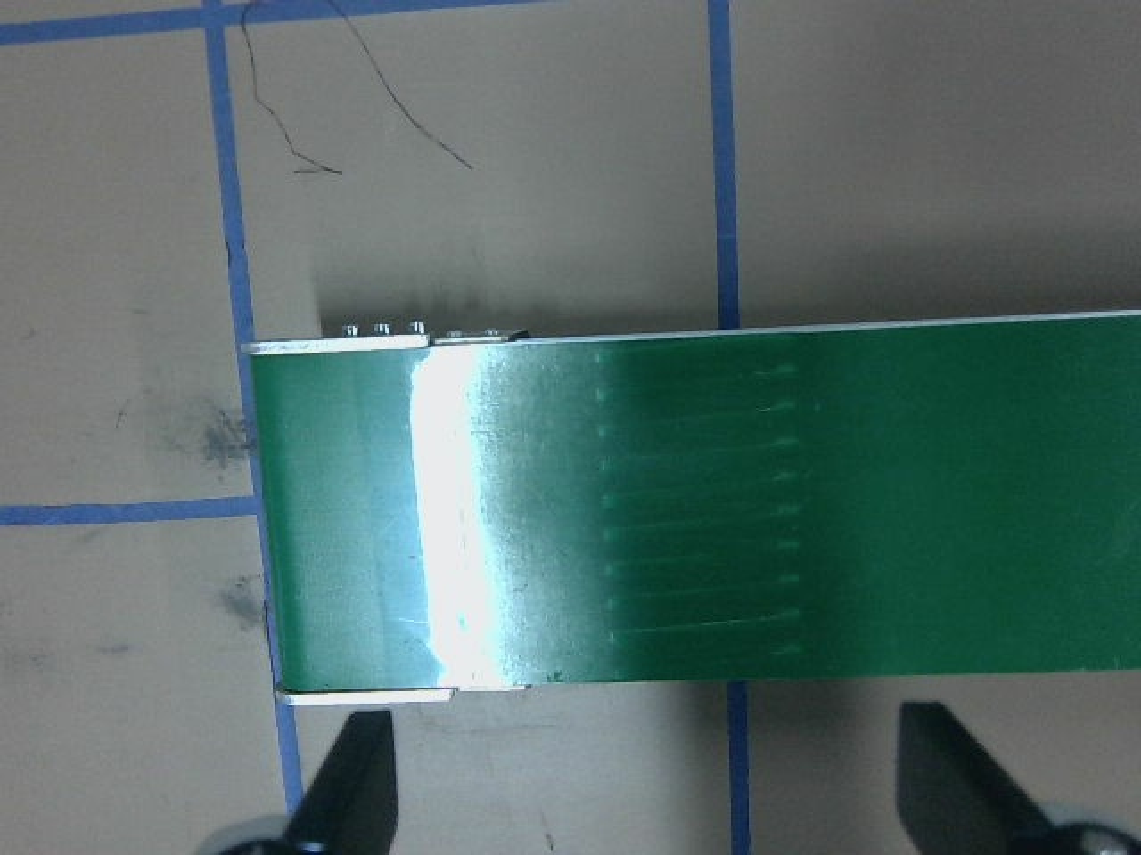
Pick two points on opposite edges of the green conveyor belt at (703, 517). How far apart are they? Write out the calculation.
Physical span ~ 14.7 cm
Edges: (696, 335), (711, 677)
Span in the image = sqrt((711 - 696)**2 + (677 - 335)**2) = 342 px
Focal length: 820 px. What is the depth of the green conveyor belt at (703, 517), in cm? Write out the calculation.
Distance = focal length * physical span / span in the image = 820 * 14.7 / 342 = 35.2 cm
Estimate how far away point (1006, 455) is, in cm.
34.5
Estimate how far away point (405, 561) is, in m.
0.359
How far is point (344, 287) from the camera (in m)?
0.414
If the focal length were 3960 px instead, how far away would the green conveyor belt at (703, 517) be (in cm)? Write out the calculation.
Distance = focal length * physical span / span in the image = 3960 * 14.7 / 342 = 170.2 cm
